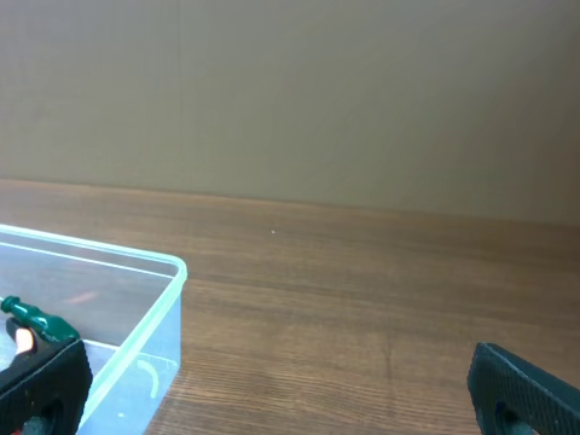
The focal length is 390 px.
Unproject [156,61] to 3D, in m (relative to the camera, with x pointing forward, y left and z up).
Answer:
(0.561, 0.194, 0.227)

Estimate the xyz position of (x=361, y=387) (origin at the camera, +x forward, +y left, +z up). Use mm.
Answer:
(317, -58, -137)

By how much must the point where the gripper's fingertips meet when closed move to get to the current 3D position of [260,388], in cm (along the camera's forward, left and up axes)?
(21.4, 2.1, -10.0)

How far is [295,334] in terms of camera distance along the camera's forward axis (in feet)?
1.200

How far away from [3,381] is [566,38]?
662mm

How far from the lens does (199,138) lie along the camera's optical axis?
0.608 metres

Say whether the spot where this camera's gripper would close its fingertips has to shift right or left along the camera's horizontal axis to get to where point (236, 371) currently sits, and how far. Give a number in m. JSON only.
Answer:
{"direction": "left", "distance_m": 0.041}

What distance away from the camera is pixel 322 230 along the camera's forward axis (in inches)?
21.96

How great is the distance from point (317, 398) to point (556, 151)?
20.36 inches

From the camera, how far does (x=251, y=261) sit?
1.546ft

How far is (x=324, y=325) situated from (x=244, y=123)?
342 mm

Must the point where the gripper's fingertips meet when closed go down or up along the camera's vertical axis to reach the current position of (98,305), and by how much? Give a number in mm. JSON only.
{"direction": "down", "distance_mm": 37}

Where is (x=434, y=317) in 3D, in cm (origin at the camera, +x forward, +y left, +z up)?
(40.1, -14.6, -10.1)

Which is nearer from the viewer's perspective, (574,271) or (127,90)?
(574,271)

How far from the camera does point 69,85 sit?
1.918 ft

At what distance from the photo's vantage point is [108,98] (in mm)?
590

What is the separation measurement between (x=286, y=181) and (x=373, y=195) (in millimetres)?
140

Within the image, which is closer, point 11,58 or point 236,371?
point 236,371

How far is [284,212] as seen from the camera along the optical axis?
59.9cm

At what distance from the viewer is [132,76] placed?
1.882 feet

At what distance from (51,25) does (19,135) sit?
0.191 metres

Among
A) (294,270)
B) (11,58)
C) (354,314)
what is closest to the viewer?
(354,314)

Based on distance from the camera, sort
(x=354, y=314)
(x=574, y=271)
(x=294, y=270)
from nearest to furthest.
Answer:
(x=354, y=314)
(x=294, y=270)
(x=574, y=271)

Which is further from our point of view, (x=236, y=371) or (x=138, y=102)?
(x=138, y=102)

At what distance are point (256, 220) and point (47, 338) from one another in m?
0.311

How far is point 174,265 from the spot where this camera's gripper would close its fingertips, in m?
0.203

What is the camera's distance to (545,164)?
1.933ft
